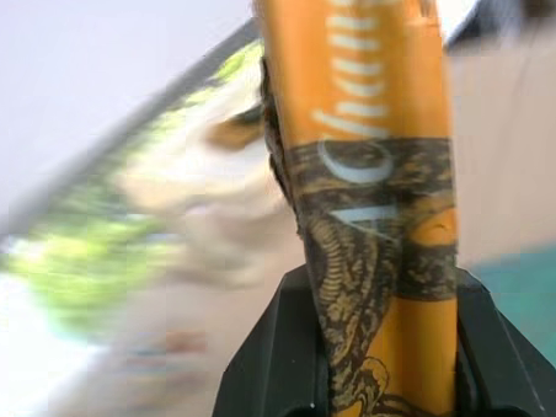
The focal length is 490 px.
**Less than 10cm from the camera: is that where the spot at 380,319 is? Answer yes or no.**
yes

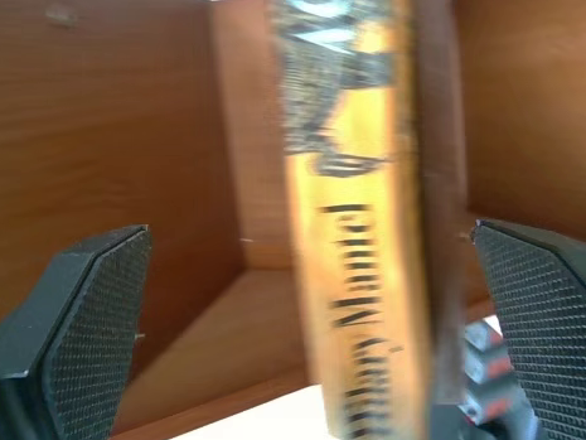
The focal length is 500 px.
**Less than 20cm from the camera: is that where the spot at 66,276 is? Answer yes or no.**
yes

